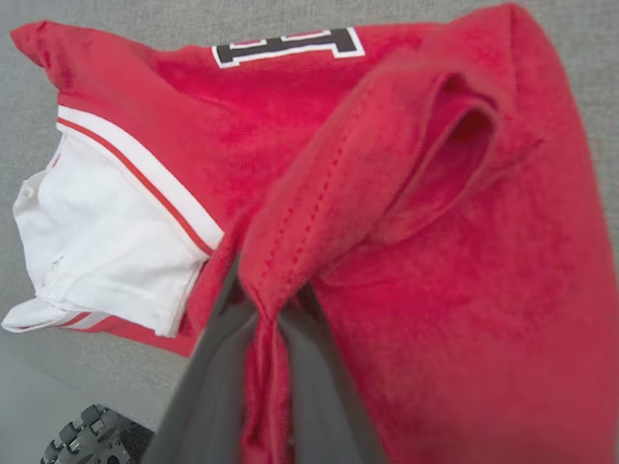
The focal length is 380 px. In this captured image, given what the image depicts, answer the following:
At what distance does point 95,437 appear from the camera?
0.420 m

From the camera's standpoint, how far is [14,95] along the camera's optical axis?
0.276 metres

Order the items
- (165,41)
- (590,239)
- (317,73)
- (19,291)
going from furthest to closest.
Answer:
(19,291), (165,41), (317,73), (590,239)

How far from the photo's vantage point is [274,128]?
167 mm

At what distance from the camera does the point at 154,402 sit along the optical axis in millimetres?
209

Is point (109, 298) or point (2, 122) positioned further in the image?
point (2, 122)

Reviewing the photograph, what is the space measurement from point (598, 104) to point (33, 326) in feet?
1.008

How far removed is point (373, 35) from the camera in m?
0.154

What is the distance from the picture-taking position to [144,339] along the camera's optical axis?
0.208m

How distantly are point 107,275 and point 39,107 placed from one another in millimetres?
174

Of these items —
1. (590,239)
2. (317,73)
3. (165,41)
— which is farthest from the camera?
(165,41)

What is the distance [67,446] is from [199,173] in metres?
0.449

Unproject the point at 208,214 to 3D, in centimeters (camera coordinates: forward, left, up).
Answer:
(17.2, 4.7, 0.8)

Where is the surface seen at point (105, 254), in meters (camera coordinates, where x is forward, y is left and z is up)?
(0.189, 0.110, -0.013)

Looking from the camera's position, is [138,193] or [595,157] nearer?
[595,157]

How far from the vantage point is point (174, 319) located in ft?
0.578

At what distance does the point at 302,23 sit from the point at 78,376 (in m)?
0.260

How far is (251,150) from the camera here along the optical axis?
6.60 inches

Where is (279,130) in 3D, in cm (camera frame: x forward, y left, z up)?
(16.6, 1.4, 4.5)

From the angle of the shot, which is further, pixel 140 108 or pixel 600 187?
pixel 140 108

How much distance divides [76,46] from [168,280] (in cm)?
13.8

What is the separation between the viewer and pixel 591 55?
0.141m

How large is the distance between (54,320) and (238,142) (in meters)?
0.164
